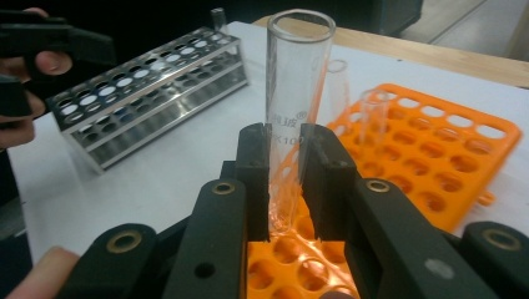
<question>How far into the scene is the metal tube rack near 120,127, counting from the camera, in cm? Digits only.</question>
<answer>32.2</answer>
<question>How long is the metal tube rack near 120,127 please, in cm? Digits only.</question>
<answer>23.9</answer>
